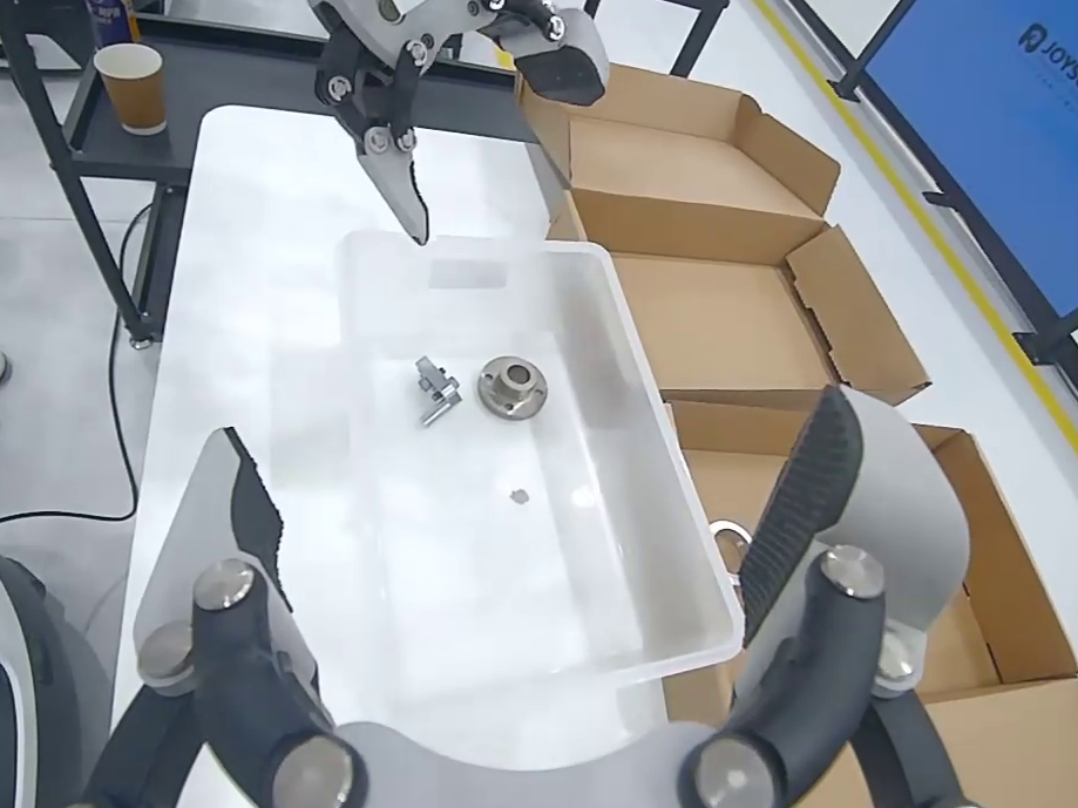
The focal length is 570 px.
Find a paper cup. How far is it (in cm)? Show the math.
Position in the image: (127, 67)
Opposite edges: (127, 44), (133, 133)
Size in the image = sqrt((133 - 127)**2 + (133 - 44)**2) = 89 px
Real size ~ 10.7 cm
Depth = focal length * real size / size in the image = 570 * 10.7 / 89 = 68.5 cm
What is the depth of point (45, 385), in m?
0.925
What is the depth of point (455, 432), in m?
0.402
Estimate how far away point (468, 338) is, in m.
0.447
